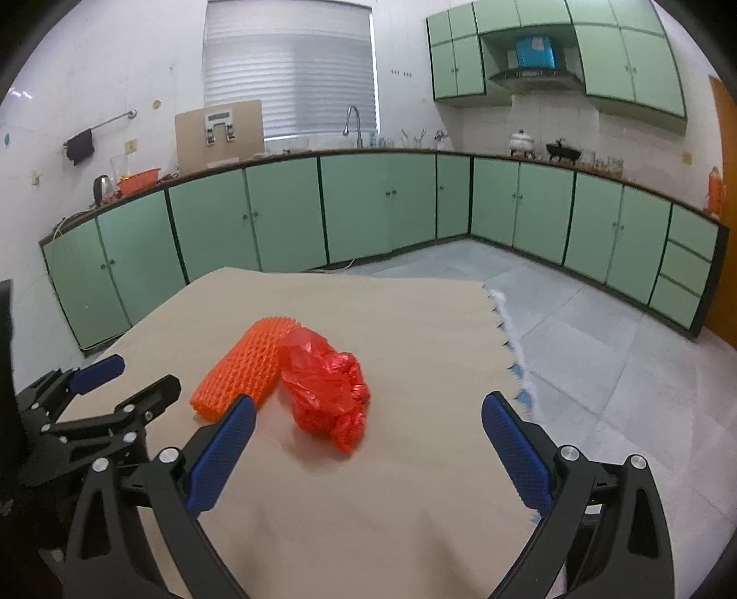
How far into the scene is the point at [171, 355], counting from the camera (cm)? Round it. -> 30
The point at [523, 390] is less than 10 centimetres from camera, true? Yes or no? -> No.
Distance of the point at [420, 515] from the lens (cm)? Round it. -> 14
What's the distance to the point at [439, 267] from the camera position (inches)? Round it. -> 73
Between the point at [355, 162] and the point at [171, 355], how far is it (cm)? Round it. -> 161
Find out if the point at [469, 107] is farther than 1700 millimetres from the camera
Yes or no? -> Yes.
